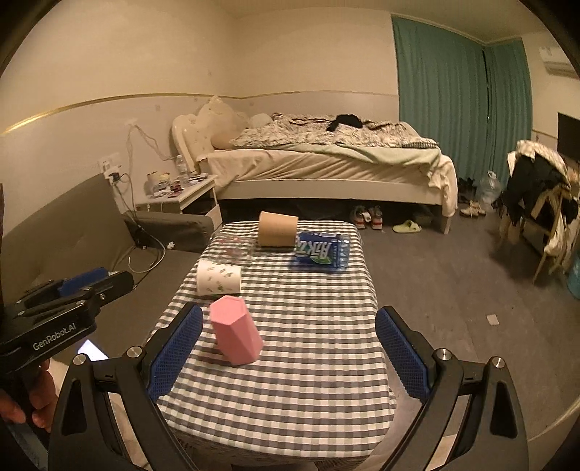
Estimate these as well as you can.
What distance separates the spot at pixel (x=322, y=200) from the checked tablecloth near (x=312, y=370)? approx. 5.4 feet
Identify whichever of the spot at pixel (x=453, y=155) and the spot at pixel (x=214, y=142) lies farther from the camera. the spot at pixel (x=453, y=155)
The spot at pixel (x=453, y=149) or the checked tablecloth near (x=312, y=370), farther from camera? the spot at pixel (x=453, y=149)
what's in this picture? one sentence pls A gripper's view of a bedroom, with a few small objects on a black-and-white checked table and a bed behind it.
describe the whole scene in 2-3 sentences A table with a black-and-white checked cover stands in the middle of a room, holding a pinkish-red block, a white cylinder, a tan cylinder, a clear container and a blue item. Behind it is a bed with patterned bedding and green curtains, with a dark sofa and a small side table on the left. Dark gripper fingers with blue pads reach in from the bottom, and another black device with a hand near it is at the left edge.
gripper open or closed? open
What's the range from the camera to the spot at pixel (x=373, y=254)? approx. 4.4 feet
